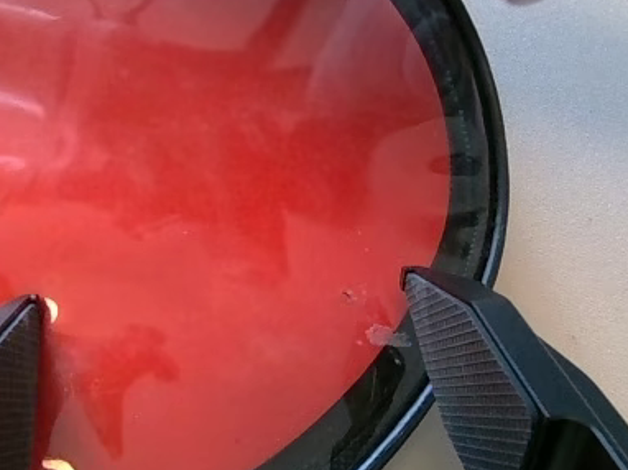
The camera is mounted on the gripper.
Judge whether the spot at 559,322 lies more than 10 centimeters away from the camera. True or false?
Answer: True.
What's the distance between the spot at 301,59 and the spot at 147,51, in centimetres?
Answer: 3.9 centimeters.
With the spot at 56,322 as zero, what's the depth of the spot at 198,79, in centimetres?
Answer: 3.0 centimeters.
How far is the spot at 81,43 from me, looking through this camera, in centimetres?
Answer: 15.0 centimeters.
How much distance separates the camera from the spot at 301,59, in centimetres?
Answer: 16.6 centimeters.
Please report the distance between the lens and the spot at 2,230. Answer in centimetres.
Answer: 12.8 centimeters.
